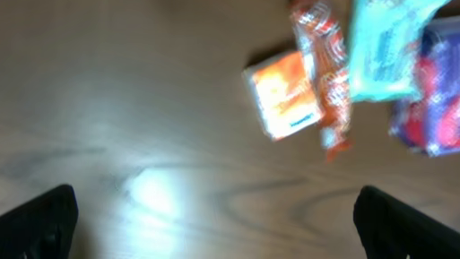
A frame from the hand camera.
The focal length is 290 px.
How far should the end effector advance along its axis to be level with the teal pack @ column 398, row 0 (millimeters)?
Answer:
203
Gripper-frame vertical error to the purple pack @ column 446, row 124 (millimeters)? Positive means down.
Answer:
71
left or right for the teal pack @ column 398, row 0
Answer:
right
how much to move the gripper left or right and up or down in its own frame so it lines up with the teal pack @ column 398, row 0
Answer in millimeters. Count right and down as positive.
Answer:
[166, -37]
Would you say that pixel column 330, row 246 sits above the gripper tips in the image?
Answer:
no
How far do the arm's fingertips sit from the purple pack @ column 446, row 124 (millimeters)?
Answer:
287
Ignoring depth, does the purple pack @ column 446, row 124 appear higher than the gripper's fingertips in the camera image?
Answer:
yes
